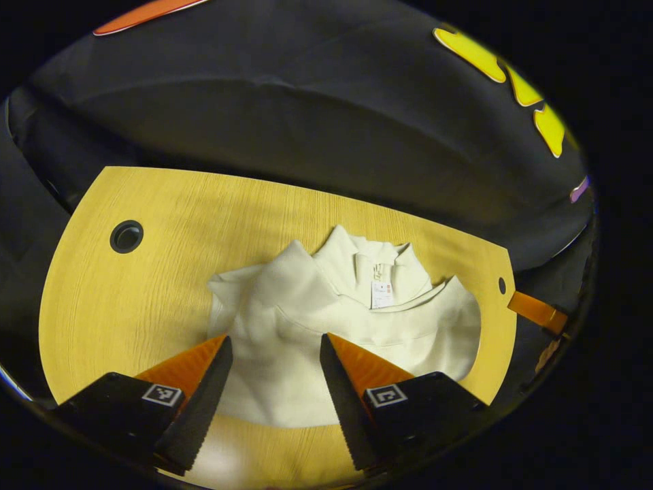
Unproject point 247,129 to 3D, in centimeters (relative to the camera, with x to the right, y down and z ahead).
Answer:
(-10.7, -19.9, 26.8)

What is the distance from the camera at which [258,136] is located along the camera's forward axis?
0.929ft

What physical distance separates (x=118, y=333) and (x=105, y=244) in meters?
0.163

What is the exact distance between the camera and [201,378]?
65 mm

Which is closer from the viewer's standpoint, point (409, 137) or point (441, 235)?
point (409, 137)

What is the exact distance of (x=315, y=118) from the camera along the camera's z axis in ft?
0.849

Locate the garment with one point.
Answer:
[345, 327]

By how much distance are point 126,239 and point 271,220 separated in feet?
0.779

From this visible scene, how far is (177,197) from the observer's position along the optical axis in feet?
0.949

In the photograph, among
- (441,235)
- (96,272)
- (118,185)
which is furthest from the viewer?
(441,235)

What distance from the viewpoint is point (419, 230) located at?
0.441 metres

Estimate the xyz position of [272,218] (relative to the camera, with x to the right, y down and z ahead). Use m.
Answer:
(-0.084, -0.047, 0.330)

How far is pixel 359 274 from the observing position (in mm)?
316

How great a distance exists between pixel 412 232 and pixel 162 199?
1.560 ft

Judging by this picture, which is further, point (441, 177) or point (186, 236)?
point (441, 177)

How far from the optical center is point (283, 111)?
0.244 metres

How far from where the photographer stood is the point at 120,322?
0.563 feet

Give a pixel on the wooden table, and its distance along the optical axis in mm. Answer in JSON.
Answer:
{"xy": [147, 286], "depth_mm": 213}

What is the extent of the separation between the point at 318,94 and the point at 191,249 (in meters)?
0.300
